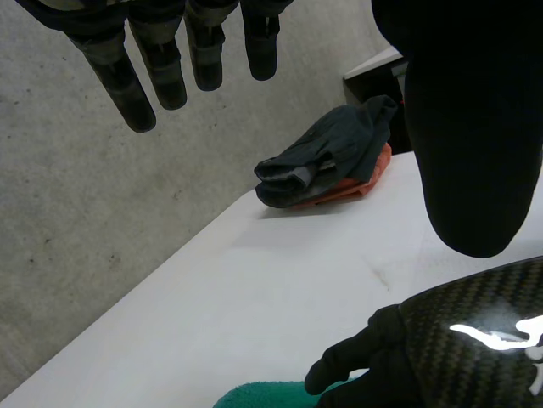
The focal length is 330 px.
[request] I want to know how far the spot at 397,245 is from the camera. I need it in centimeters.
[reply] 42.4 cm
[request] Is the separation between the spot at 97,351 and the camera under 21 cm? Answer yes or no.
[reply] no
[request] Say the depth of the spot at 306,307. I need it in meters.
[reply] 0.387 m
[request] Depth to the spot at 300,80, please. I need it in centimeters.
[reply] 133.3 cm
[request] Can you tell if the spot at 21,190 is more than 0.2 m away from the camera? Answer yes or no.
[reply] yes
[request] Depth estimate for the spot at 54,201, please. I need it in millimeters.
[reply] 584 mm
